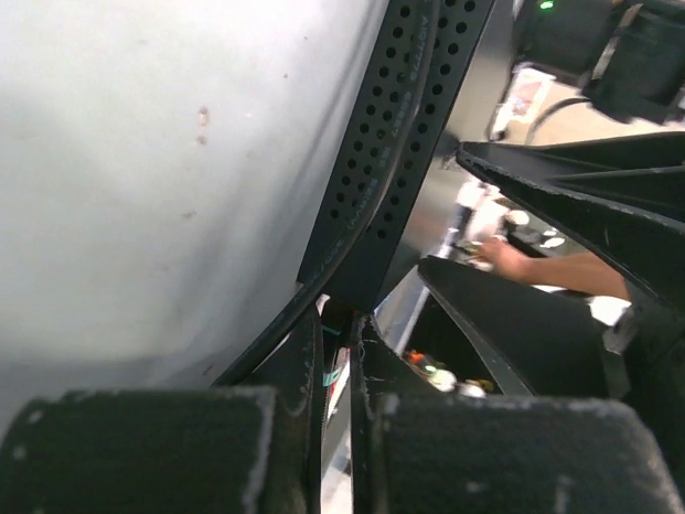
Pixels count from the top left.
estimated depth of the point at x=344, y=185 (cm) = 12
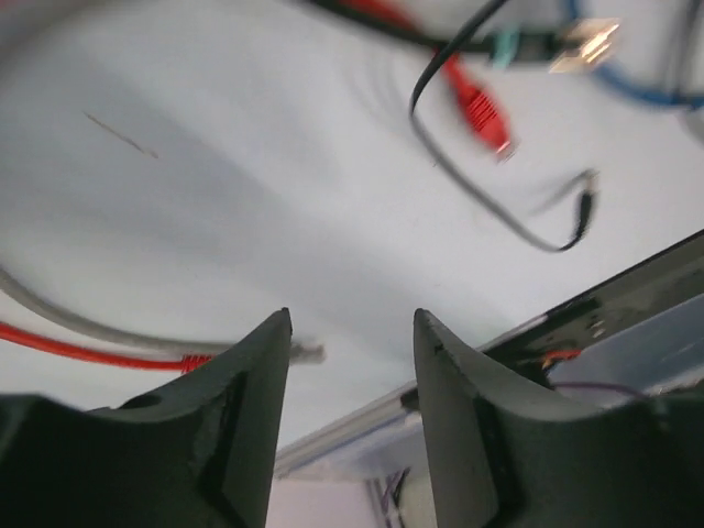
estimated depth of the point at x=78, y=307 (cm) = 21
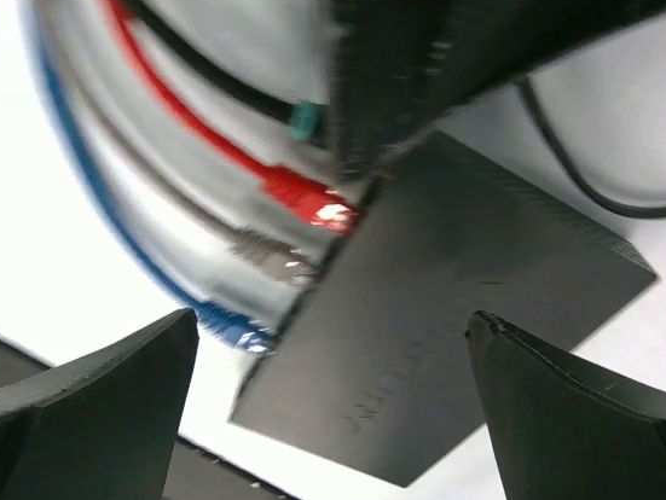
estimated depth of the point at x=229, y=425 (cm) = 27
